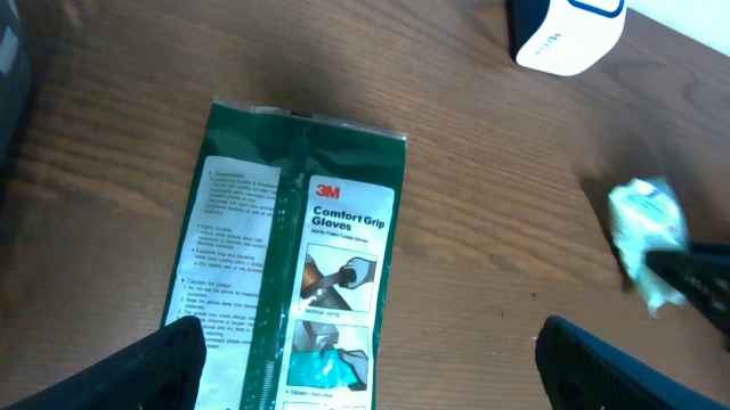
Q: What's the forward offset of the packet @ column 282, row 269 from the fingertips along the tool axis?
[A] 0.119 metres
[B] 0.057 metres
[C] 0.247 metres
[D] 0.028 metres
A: A
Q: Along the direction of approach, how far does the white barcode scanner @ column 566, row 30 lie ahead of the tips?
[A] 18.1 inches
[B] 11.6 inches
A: B
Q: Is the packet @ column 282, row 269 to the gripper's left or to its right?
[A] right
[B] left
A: B
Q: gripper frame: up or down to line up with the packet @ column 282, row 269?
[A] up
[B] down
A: B
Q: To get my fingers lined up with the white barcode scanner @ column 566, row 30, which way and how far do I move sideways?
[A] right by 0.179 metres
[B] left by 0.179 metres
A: A
